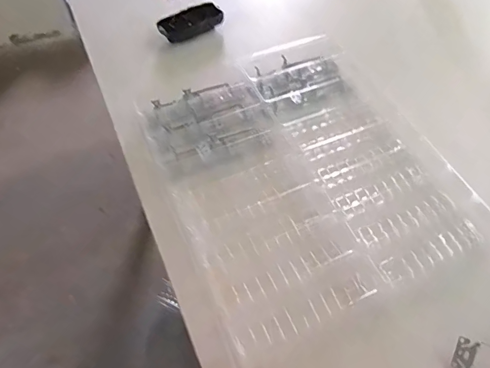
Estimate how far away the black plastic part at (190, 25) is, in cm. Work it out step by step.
Edges: (162, 34), (221, 10)
Physical size: about 11.0 cm
Size in pixels = sqrt((221 - 162)^2 + (34 - 10)^2) = 64 px
Focal length: about 380 px
Depth = focal length * physical size / size in pixels = 380 * 11.0 / 64 = 65.3 cm
